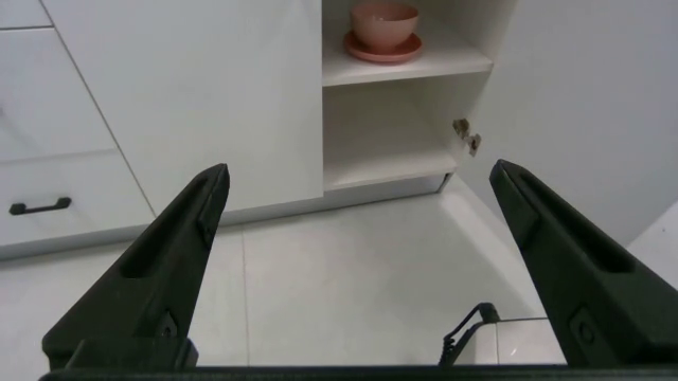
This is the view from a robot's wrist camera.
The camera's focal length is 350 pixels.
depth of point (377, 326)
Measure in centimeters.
68.3 cm
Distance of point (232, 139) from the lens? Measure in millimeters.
637 mm
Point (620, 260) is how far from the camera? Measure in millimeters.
81 mm
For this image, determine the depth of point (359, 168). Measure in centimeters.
83.3 cm
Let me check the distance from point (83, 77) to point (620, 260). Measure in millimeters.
642 mm
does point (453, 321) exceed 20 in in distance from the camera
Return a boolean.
true
